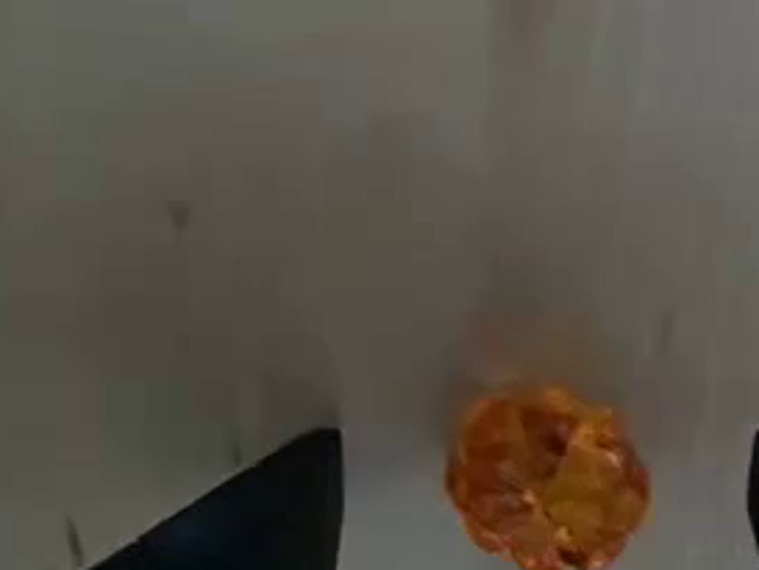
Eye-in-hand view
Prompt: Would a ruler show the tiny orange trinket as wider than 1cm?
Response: Yes.

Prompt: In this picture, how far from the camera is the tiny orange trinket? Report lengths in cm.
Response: ~10cm.

